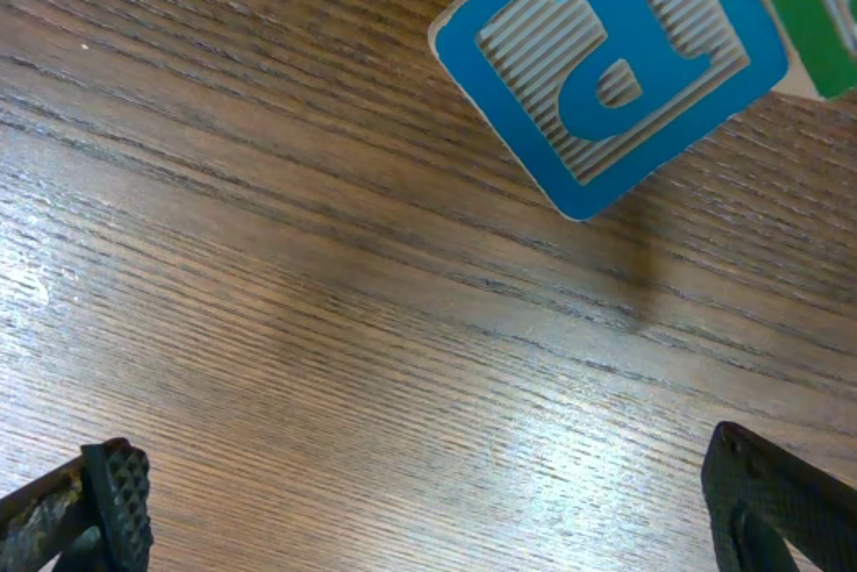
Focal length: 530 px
Relative to the end effector, the blue-faced wooden letter cube falls on the right.
The up/down offset of the blue-faced wooden letter cube from the tool axis, in the tool frame, is 67 mm up.
